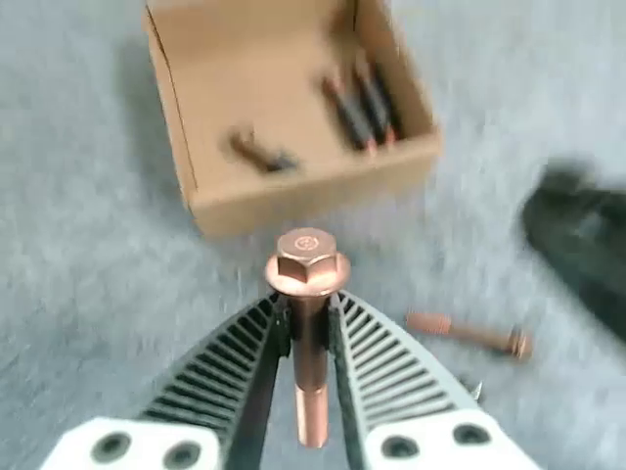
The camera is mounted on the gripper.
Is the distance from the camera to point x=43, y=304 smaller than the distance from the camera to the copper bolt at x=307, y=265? no
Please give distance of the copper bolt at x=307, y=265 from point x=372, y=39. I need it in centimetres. My estimate is 25.9cm.
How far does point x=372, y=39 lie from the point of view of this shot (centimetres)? 32.0cm.
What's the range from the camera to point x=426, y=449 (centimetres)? Estimated at 7.3cm.
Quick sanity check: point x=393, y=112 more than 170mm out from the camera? yes
